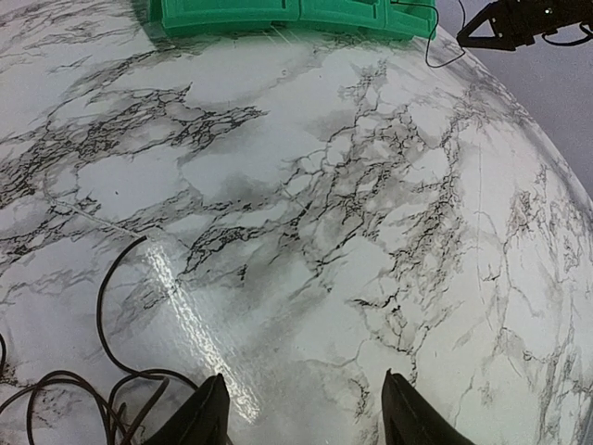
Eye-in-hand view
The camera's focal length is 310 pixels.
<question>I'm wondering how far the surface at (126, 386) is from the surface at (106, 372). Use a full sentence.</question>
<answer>As the crow flies, the surface at (106, 372) to the surface at (126, 386) is 0.4 inches.</answer>
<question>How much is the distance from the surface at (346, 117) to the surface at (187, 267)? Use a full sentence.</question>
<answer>As the crow flies, the surface at (346, 117) to the surface at (187, 267) is 6.4 inches.</answer>
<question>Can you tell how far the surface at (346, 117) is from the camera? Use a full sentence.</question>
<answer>The surface at (346, 117) has a depth from the camera of 9.0 inches.</answer>
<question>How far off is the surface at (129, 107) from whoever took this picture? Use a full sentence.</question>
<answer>Seen from the camera, the surface at (129, 107) lies at a depth of 6.5 inches.</answer>
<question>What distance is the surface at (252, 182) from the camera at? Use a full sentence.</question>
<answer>Looking through the camera, the surface at (252, 182) is about 6.7 inches away.</answer>
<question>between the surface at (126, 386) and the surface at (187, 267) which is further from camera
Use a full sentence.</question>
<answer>Measured from the camera, the farther of the surface at (126, 386) and the surface at (187, 267) is the surface at (187, 267).</answer>
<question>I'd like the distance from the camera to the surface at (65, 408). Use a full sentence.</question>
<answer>The range from the camera to the surface at (65, 408) is 3.4 inches.</answer>
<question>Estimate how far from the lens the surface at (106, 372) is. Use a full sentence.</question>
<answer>Measured from the camera, the surface at (106, 372) is 4.0 inches away.</answer>
